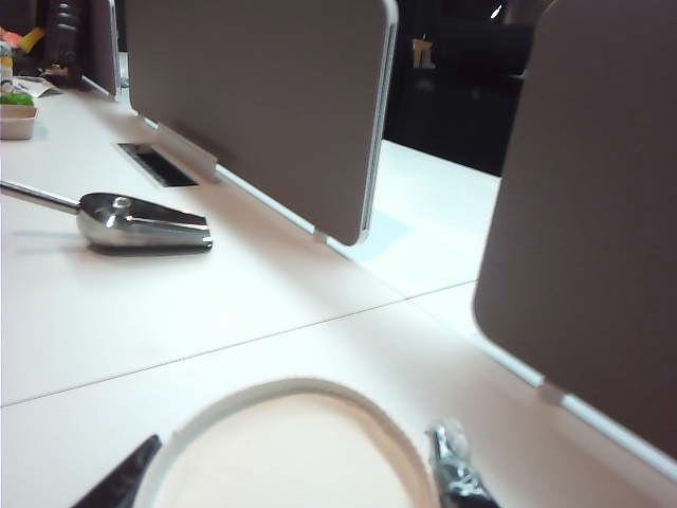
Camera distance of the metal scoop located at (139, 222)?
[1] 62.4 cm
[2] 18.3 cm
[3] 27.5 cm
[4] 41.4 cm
[1]
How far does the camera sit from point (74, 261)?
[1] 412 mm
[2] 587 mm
[2]
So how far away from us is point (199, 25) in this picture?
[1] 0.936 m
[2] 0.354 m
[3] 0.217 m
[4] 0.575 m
[1]
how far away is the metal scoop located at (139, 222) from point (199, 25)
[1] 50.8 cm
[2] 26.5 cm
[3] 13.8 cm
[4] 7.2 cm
[1]
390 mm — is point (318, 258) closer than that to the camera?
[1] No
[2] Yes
[1]
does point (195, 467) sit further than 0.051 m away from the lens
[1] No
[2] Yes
[2]
